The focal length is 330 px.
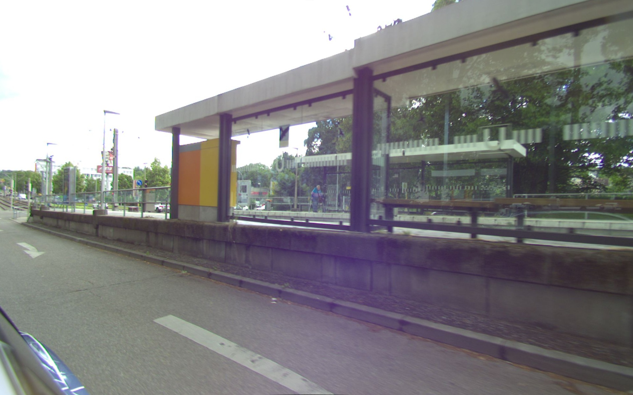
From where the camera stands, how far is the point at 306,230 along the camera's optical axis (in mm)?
5298

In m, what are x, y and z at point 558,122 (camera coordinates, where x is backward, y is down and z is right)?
(-16.95, -3.70, 12.74)

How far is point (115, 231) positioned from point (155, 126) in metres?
4.39

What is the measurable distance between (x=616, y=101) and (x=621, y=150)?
96.1 inches

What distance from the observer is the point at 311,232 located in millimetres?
5084

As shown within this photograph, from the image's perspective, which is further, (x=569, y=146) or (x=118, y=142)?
(x=118, y=142)

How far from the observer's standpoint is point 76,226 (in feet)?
47.8

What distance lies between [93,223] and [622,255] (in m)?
14.7

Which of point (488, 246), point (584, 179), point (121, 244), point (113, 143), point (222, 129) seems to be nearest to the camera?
point (488, 246)

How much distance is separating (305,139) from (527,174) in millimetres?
25384

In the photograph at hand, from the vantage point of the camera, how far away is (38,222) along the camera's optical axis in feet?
67.4

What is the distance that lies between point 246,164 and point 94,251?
701cm

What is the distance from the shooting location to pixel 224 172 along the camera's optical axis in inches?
280

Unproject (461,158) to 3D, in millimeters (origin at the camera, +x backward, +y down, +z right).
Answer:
(-3948, -439, 1799)

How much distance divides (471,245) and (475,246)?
0.05m

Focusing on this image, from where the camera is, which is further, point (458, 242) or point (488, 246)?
point (458, 242)

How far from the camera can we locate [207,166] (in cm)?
780

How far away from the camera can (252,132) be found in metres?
9.12

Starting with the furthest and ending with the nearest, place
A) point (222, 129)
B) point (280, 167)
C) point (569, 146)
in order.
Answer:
1. point (569, 146)
2. point (222, 129)
3. point (280, 167)

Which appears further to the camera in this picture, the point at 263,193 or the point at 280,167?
the point at 263,193

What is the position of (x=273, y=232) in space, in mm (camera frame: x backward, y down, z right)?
(-5765, 614, -675)

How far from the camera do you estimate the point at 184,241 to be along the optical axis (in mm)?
8075

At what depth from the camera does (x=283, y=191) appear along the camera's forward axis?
4529 centimetres
